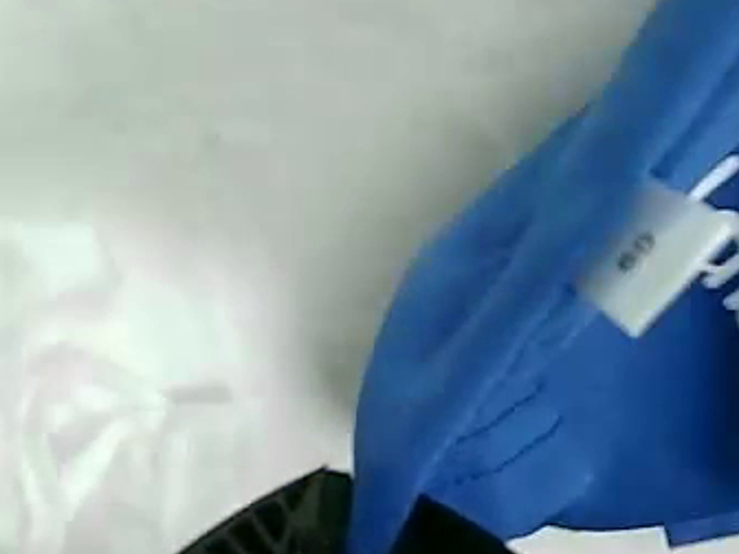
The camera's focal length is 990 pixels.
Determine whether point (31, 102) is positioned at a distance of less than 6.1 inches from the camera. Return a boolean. false
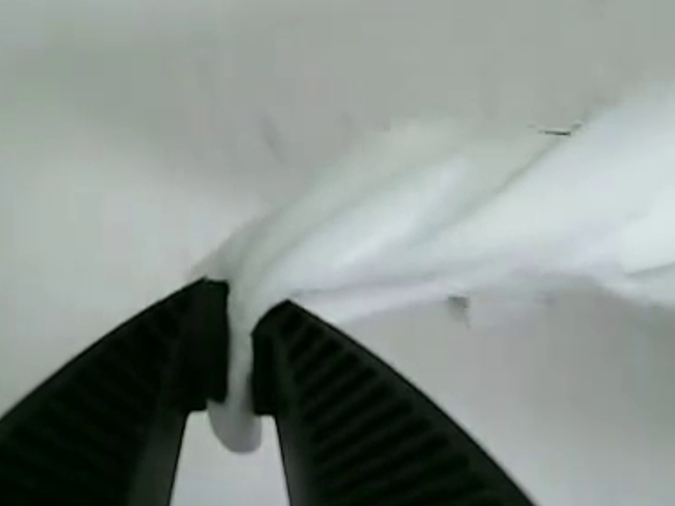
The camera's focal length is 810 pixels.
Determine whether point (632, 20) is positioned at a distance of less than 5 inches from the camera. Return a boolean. false
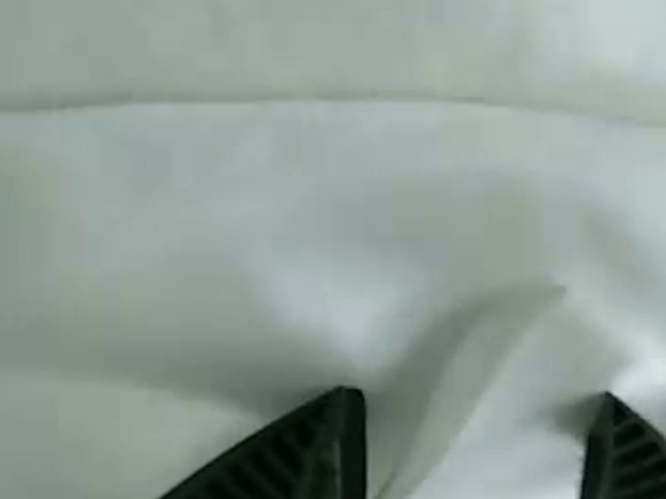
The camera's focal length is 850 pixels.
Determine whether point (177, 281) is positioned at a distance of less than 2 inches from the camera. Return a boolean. false
